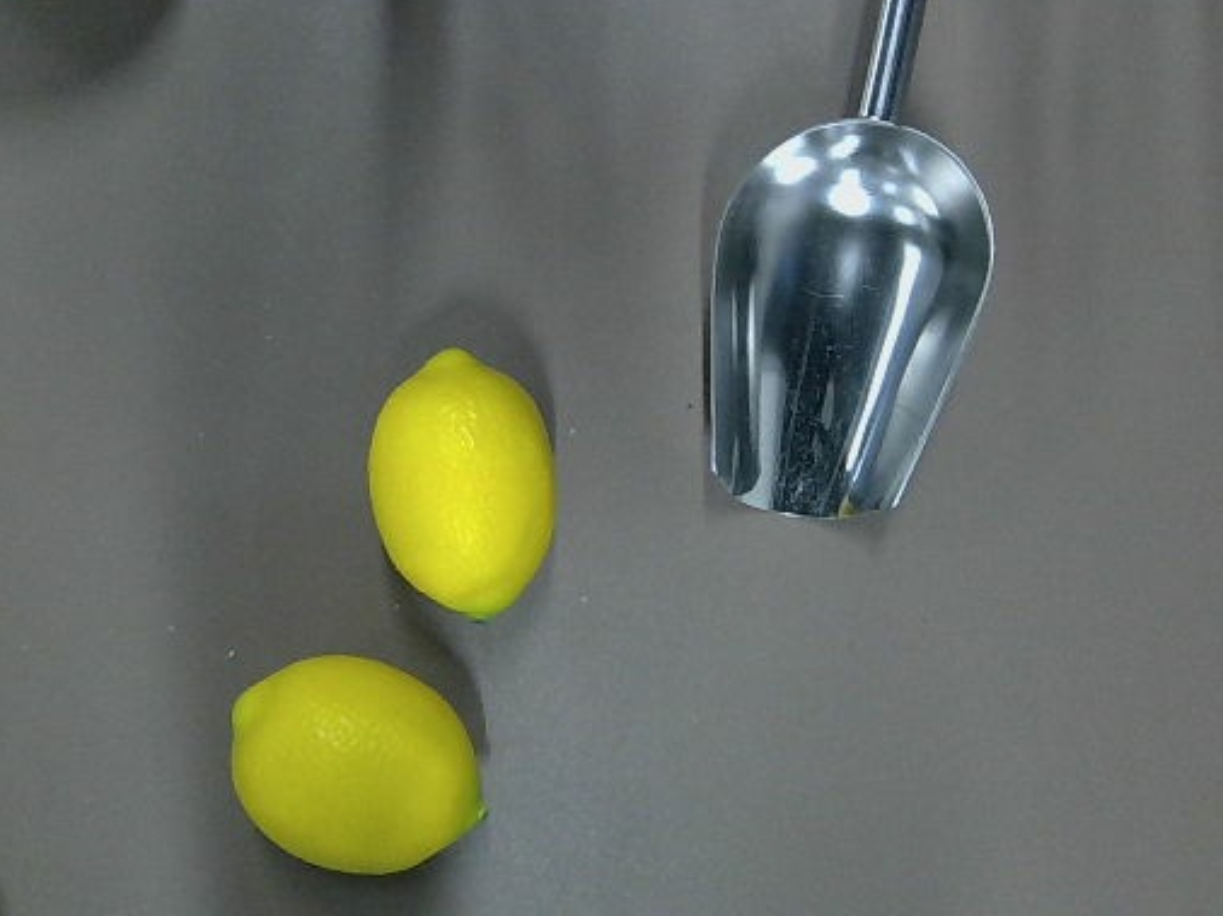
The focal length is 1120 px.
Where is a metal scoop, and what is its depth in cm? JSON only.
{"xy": [854, 240], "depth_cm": 39.4}
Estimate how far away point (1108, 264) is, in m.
0.431
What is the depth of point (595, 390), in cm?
42.7
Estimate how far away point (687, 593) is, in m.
0.425
